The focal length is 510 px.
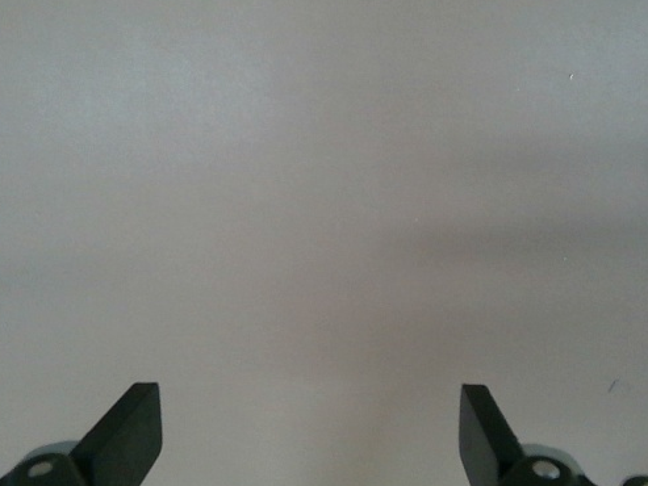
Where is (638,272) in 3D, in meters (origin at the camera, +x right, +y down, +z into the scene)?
(0.370, 0.035, 0.585)

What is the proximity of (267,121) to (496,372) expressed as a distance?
0.406m

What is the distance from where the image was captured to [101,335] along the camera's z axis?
634 mm

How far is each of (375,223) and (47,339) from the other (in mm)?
425

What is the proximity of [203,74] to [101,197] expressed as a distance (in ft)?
0.607

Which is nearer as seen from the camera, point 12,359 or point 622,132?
point 622,132

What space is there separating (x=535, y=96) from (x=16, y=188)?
59.6cm

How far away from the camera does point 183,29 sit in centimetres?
54.2

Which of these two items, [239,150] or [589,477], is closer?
[239,150]

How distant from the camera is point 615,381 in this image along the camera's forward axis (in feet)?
2.033

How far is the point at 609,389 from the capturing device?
62.2 centimetres

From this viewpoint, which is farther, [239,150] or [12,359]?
[12,359]

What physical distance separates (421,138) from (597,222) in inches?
8.94

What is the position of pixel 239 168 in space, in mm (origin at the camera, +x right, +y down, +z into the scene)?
(-95, -84, 576)

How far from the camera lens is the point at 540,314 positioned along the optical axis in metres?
0.602

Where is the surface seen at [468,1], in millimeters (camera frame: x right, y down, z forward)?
(153, -255, 521)

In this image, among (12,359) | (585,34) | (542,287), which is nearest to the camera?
(585,34)

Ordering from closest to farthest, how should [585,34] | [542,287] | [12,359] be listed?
[585,34] → [542,287] → [12,359]

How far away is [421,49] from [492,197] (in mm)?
183

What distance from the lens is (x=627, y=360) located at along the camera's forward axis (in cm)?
61.2

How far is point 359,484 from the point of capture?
670 millimetres

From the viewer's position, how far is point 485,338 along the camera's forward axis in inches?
24.10

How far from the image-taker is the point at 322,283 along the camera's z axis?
0.604m
